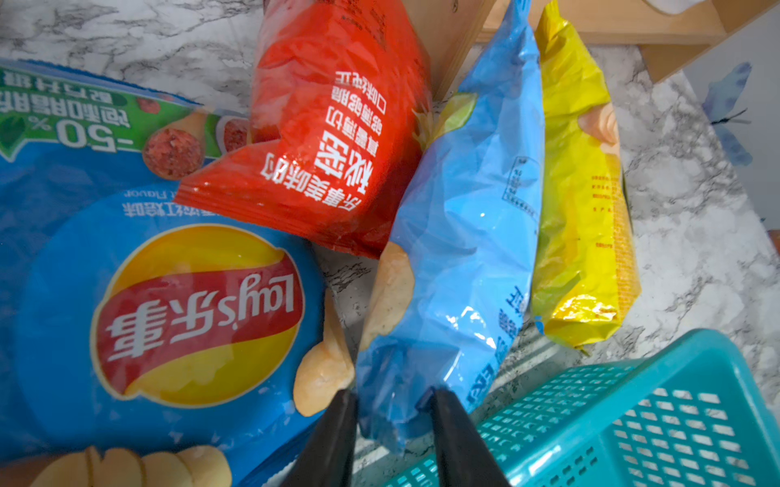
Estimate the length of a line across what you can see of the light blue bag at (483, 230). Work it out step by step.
True size: about 5.6 cm
Edges: (398, 210), (536, 243)
Size in the image = sqrt((536 - 398)^2 + (243 - 210)^2) = 142 px
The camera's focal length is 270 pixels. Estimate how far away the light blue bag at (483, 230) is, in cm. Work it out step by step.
Distance = focal length * true size / size in the image = 270 * 5.6 / 142 = 10.6 cm
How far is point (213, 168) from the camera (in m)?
0.11
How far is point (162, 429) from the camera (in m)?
0.11
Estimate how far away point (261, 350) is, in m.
0.14
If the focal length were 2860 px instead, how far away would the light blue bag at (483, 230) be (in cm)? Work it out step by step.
Distance = focal length * true size / size in the image = 2860 * 5.6 / 142 = 112.8 cm
